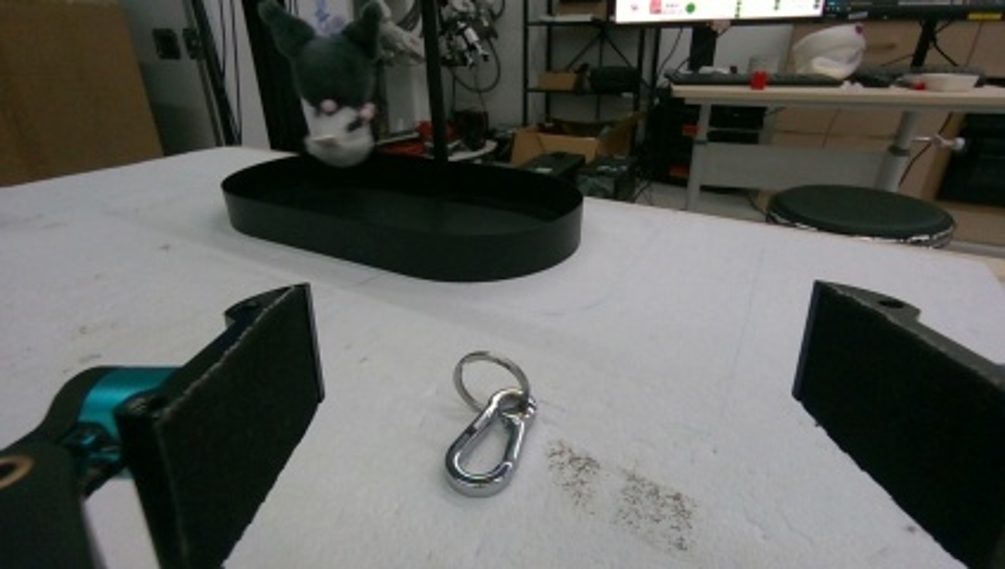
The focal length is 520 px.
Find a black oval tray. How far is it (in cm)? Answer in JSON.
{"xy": [430, 207], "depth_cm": 43.3}
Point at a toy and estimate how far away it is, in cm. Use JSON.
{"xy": [333, 62], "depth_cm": 41.0}
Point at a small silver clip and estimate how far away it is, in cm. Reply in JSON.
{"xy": [510, 408], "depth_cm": 19.3}
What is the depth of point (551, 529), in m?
0.15
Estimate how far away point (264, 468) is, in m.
0.07
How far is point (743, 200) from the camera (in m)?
2.63
